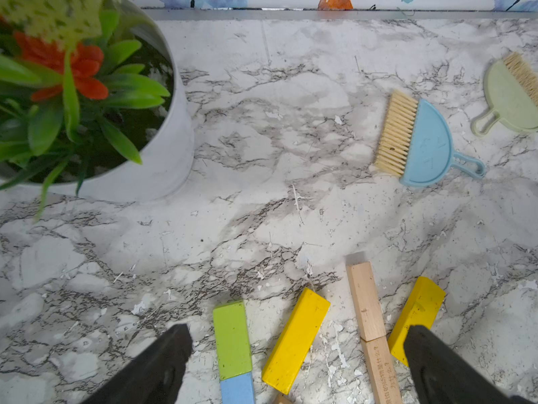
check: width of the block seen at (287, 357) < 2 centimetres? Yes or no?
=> No.
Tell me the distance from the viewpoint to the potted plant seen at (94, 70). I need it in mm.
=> 101 millimetres.
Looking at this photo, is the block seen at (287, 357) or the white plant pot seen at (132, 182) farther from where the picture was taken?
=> The block.
